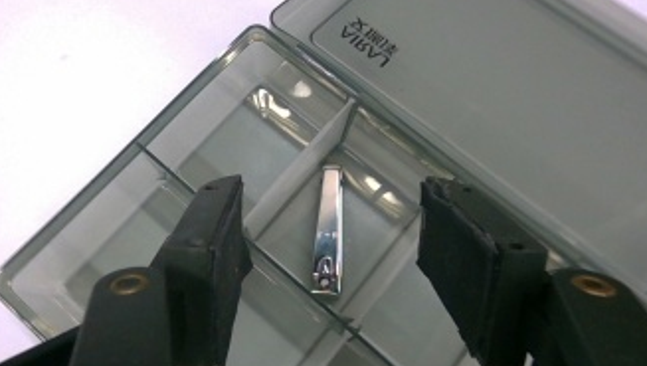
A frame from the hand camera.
Guess how far the point at (48, 145) is from the lens. In inches, please. Answer in a sentence.
=> I'd estimate 7.2 inches.
What's the camera-distance offset of the point at (121, 2) beyond the point at (198, 361)? In inches, please. Tell me briefly.
=> by 5.2 inches
At what distance from the camera does the point at (452, 84) appear? In inches, please. Tell me briefly.
=> About 8.0 inches from the camera.
Camera-to-point at (26, 192) range? In inches, please. Tell me briefly.
=> Looks like 7.0 inches.
Guess how far the point at (640, 236) is from the lens. In inches, please. Answer in a sentence.
=> It's about 7.6 inches away.
How far is the point at (101, 173) from where the picture was taken? In inches, please. Answer in a sentence.
=> That's 5.6 inches.
